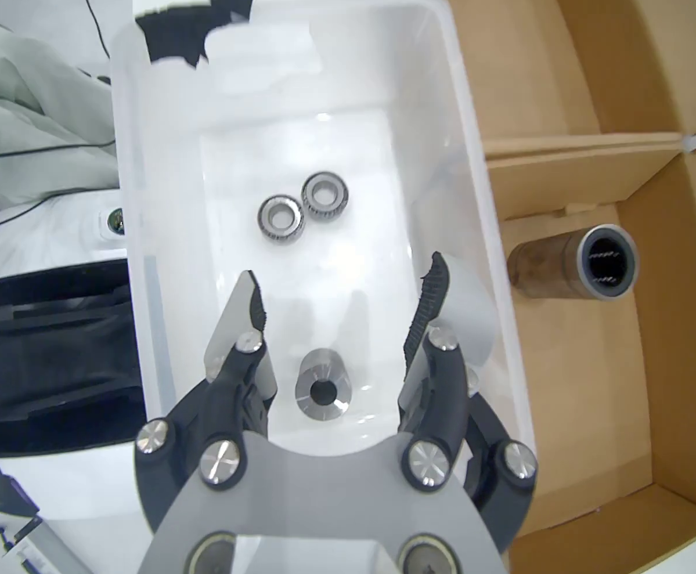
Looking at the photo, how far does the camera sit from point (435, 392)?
74 millimetres

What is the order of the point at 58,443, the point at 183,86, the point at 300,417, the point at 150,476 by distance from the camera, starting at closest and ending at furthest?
the point at 150,476
the point at 183,86
the point at 300,417
the point at 58,443

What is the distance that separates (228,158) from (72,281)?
1.542 ft

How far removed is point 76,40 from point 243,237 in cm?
120.3

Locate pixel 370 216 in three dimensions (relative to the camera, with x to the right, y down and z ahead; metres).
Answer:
(0.018, -0.062, 0.238)

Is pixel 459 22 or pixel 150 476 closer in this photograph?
pixel 150 476

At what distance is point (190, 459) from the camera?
69 mm

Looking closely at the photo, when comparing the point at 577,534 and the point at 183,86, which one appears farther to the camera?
the point at 577,534

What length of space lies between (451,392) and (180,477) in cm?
7.0

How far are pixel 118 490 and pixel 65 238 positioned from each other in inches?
16.82

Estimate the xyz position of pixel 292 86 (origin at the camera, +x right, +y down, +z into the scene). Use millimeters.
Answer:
(-43, -154, 199)

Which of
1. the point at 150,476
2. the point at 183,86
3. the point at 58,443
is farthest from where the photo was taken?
the point at 58,443

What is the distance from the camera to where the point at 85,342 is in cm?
47.8

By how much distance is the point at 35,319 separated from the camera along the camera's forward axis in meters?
0.429

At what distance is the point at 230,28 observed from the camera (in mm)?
143

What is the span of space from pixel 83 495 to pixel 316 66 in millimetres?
706

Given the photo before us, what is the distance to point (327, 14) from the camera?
0.478 feet

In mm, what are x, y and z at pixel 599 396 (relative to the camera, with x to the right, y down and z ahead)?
(232, 101, 253)

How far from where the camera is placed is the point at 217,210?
22.6cm

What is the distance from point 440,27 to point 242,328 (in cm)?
19.5

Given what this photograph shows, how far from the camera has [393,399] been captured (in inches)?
9.42

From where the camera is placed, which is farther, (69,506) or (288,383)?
(69,506)

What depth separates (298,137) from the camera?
0.765 ft
